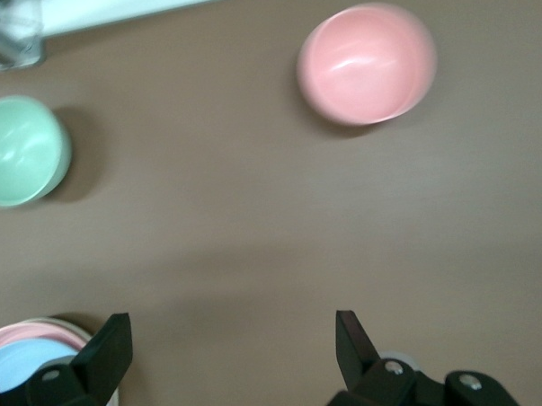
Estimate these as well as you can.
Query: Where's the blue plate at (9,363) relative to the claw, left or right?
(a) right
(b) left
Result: (b) left
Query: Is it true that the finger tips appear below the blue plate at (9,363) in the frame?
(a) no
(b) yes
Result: (a) no
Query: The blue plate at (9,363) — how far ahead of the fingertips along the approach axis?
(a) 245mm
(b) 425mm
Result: (a) 245mm
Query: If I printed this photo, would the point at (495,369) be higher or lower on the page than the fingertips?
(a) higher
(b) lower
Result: (b) lower
